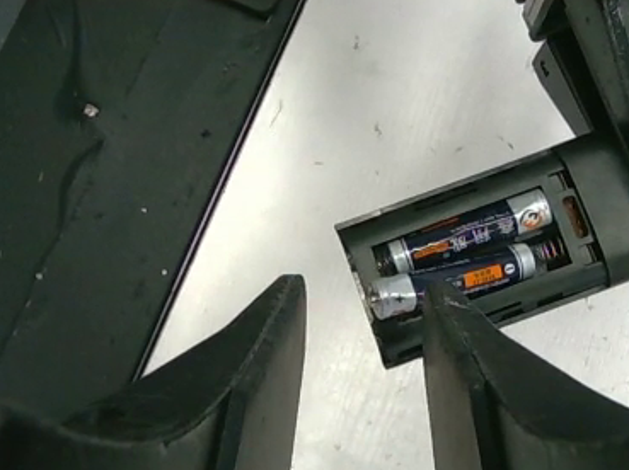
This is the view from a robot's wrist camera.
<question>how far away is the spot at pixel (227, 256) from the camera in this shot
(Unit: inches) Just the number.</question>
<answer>14.4</answer>
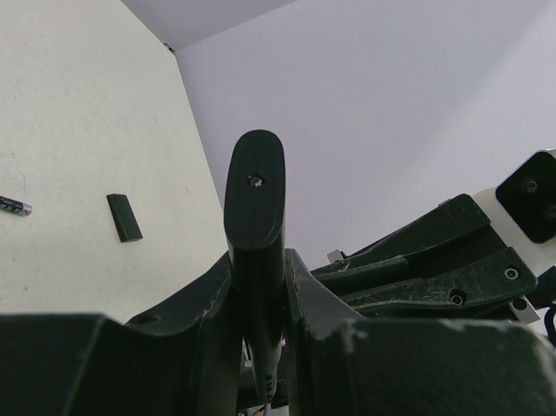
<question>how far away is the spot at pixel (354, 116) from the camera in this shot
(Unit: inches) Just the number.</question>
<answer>33.9</answer>
